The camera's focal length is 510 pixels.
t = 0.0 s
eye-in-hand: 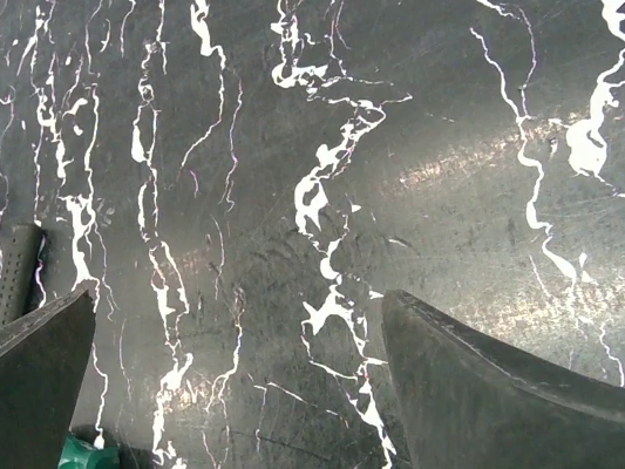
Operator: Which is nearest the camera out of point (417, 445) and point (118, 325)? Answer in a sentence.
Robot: In the depth comparison of point (417, 445) and point (118, 325), the closer one is point (417, 445).
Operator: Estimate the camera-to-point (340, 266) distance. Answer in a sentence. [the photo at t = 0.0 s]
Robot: The camera is separated from point (340, 266) by 0.218 meters.
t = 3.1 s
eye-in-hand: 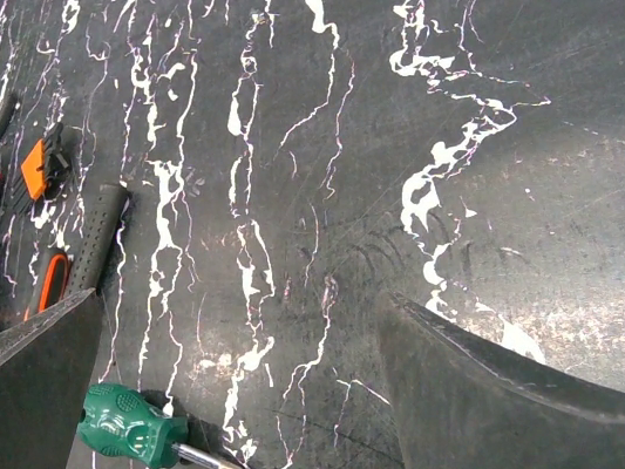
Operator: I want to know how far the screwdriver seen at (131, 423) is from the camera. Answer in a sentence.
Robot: The distance between the lens and the screwdriver seen at (131, 423) is 0.231 meters.
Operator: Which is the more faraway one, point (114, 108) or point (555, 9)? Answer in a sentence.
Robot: Between point (114, 108) and point (555, 9), the object deeper in the scene is point (114, 108).
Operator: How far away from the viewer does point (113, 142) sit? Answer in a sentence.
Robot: The camera sees point (113, 142) at a depth of 0.349 meters.
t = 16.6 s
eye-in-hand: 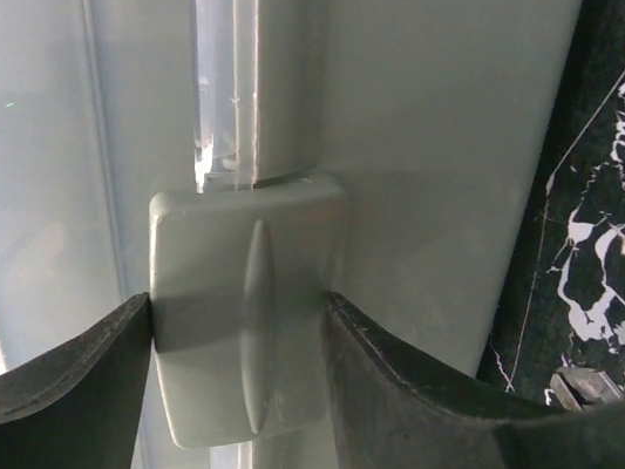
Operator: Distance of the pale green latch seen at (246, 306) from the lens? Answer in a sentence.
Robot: The z-distance from the camera to the pale green latch seen at (246, 306) is 0.140 meters.
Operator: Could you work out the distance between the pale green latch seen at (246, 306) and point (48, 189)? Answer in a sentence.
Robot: Going straight from the pale green latch seen at (246, 306) to point (48, 189) covers 0.065 meters.
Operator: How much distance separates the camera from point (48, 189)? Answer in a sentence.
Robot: From where the picture was taken, point (48, 189) is about 0.135 meters away.
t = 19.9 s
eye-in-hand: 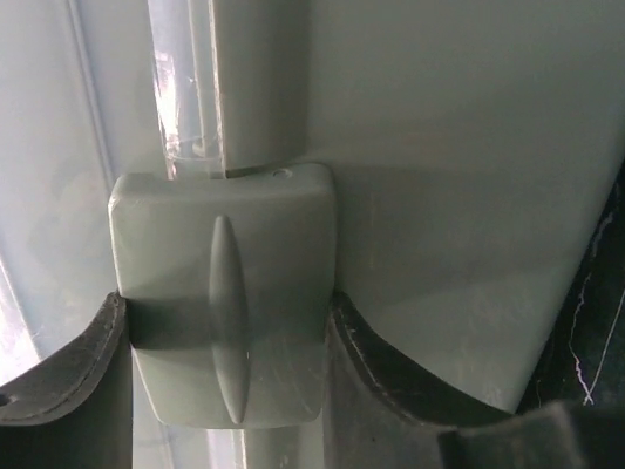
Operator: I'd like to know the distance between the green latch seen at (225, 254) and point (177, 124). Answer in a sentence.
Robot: In the real scene, the green latch seen at (225, 254) and point (177, 124) are separated by 0.032 meters, point to point.
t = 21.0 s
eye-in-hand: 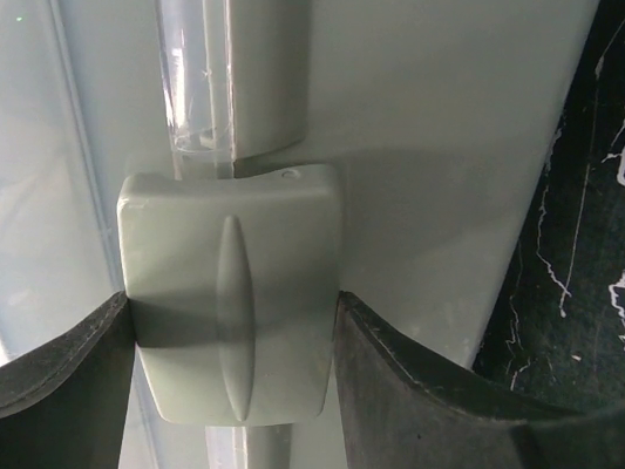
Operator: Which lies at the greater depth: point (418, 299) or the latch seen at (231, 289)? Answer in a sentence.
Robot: For point (418, 299) versus the latch seen at (231, 289), the deeper object is point (418, 299).
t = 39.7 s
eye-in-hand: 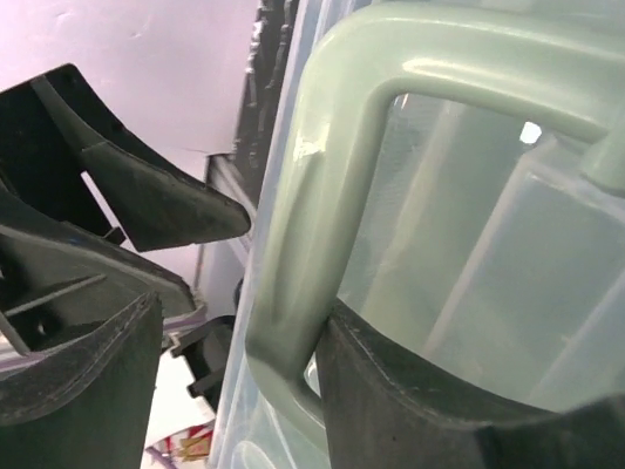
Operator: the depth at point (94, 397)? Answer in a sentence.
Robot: Point (94, 397) lies at roughly 0.079 meters from the camera.
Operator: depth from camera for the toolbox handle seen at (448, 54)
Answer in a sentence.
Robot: The estimated depth of the toolbox handle seen at (448, 54) from the camera is 0.094 meters.
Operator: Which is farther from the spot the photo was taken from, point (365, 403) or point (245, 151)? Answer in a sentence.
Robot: For point (365, 403) versus point (245, 151), the deeper object is point (245, 151).
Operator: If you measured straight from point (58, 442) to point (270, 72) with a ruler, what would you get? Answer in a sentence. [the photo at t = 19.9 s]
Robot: A string stretched from point (58, 442) to point (270, 72) would measure 0.082 meters.
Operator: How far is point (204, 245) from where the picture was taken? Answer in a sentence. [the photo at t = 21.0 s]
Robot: Measured from the camera, point (204, 245) is 0.118 meters away.
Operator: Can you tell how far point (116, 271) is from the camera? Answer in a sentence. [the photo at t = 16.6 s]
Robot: The z-distance from the camera to point (116, 271) is 0.152 meters.
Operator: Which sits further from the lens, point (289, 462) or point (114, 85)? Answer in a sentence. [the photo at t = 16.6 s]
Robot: When point (114, 85) and point (289, 462) are compared by camera distance, the farther is point (289, 462).
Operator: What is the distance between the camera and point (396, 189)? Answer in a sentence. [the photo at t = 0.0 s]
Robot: Measured from the camera, point (396, 189) is 0.217 meters away.
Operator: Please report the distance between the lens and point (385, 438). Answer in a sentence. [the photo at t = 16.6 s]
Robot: Looking through the camera, point (385, 438) is about 0.086 meters away.
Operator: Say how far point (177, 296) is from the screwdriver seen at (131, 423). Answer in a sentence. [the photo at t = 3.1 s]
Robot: The straight-line distance between point (177, 296) and the screwdriver seen at (131, 423) is 0.073 meters.
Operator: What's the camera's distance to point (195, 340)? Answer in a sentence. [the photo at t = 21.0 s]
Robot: Looking through the camera, point (195, 340) is about 0.130 meters away.
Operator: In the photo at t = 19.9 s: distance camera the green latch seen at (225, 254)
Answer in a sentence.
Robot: The green latch seen at (225, 254) has a depth from the camera of 0.116 meters.
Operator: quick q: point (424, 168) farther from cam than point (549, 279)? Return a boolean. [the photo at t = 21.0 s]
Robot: false
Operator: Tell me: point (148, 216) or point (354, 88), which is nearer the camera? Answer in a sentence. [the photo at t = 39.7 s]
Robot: The nearer to the camera, of point (148, 216) and point (354, 88), is point (354, 88).
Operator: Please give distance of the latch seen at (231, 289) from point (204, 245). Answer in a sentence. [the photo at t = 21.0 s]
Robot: Point (204, 245) lies at a distance from the latch seen at (231, 289) of about 0.013 meters.
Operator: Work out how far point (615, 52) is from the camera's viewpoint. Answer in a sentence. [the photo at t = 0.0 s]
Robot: Point (615, 52) lies at roughly 0.196 meters from the camera.
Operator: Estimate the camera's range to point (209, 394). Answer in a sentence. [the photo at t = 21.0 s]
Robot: From the lens, point (209, 394) is about 0.140 meters away.
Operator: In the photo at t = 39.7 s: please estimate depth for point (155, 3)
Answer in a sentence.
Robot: From the lens, point (155, 3) is about 0.539 meters away.
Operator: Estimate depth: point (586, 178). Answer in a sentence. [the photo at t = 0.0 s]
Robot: The range from the camera to point (586, 178) is 0.189 meters.
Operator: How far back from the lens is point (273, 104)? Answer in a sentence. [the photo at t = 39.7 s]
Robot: Measured from the camera, point (273, 104) is 0.566 meters away.
